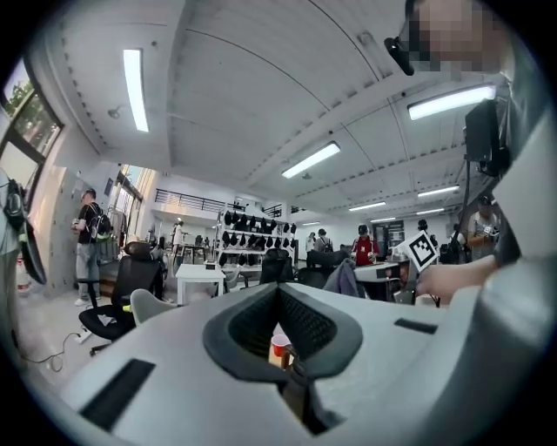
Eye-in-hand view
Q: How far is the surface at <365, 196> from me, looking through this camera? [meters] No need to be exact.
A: 4.07 m
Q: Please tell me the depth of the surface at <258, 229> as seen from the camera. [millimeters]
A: 3266 mm
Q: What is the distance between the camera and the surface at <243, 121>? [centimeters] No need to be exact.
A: 170 cm
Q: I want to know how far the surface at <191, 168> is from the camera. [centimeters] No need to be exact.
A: 285 cm
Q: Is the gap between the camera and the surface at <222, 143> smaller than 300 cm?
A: yep
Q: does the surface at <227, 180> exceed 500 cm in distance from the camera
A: nope
